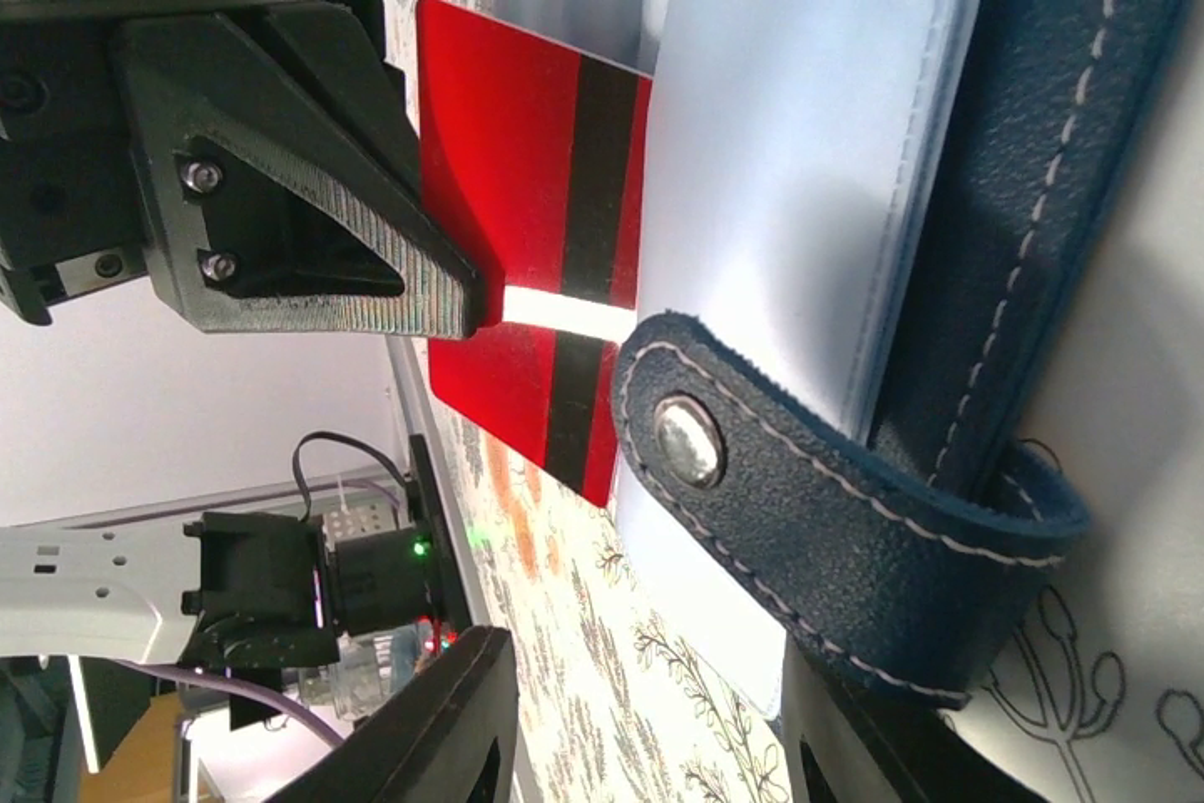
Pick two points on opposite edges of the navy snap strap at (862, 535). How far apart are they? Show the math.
True size ~ 4.0 cm
Endpoints: (619, 439), (1028, 601)
Apparent size = sqrt((1028 - 619)**2 + (601 - 439)**2) = 440 px
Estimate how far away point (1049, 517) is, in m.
0.058
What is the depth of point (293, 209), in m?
0.164
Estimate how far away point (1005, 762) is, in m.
0.072
